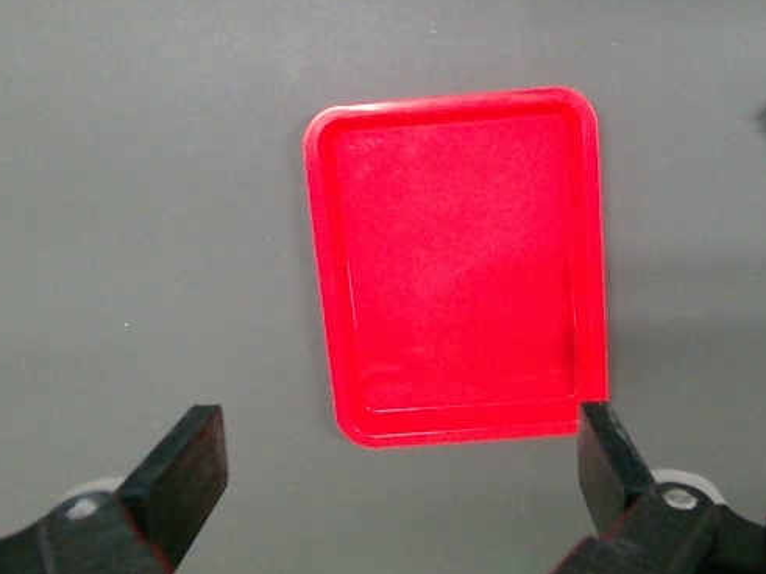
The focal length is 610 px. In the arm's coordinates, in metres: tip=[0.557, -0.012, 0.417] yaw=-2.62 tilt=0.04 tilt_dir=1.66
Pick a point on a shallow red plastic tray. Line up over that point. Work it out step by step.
Shallow red plastic tray: pixel (456, 203)
Spot straight below the gripper: (439, 224)
Offset right in the image ~ 0.016 m
Offset up in the image ~ 0.020 m
Image right, in the arm's axes = (cos(yaw), sin(yaw)) = (cos(-2.62), sin(-2.62)) = (-0.867, -0.498)
Image up, in the arm's axes = (-sin(yaw), cos(yaw)) = (0.498, -0.867)
Move = offset right * image right + offset up * image up = 0.016 * (-0.867, -0.498) + 0.020 * (0.498, -0.867) = (-0.004, -0.025) m
Target = tip + move = (0.557, -0.012) + (-0.004, -0.025) = (0.553, -0.037) m
Distance to move = sqrt((-0.004)**2 + (-0.025)**2) = 0.025 m
Lined up already (within 0.02 m)? 0.025 >= 0.02, so no
